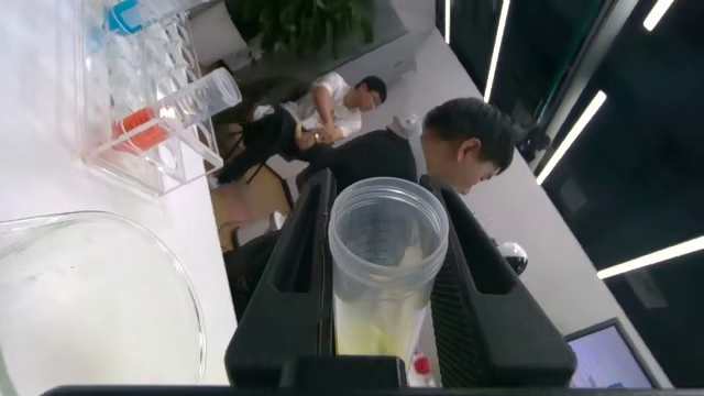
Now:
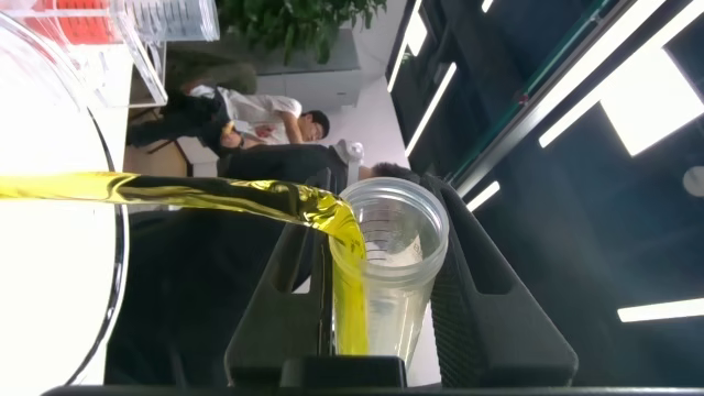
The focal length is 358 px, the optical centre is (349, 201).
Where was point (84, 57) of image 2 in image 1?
[154, 155]
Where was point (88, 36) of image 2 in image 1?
[151, 141]
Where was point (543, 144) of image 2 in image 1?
[650, 27]
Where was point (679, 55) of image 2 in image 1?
out of view
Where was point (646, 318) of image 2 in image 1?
out of view
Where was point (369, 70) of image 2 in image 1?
[417, 29]
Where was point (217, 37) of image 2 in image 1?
[239, 101]
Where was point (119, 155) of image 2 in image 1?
[209, 212]
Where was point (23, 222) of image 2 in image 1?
[156, 293]
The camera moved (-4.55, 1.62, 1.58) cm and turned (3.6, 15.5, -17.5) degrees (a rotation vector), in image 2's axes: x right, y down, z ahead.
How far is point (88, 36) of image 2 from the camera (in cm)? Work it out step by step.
Match in image 1: (151, 141)
Lens distortion: small
With the camera's turn undone = (151, 141) rotated by (-3.6, -15.5, 17.5) degrees = (37, 70)
Disparity in x = 37 - 88 = -51 px
Pixels from centre = 37 - 349 = -312 px
Depth = (focal length * move right - pixels from centre * move ahead) / disparity = (358 * (-4.55) - (-312) * 1.58) / (-51) = (-1628.9 - (-492.96)) / (-51) = -1135.94 / (-51) = 22.3 cm
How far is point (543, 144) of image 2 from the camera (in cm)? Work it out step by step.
Match in image 1: (650, 27)
Lens distortion: small
With the camera's turn undone = (650, 27) rotated by (-3.6, -15.5, 17.5) degrees = (536, 147)
Disparity in x = 536 - 543 = -7 px, too small to triangulate
Depth ~ 377.8 cm
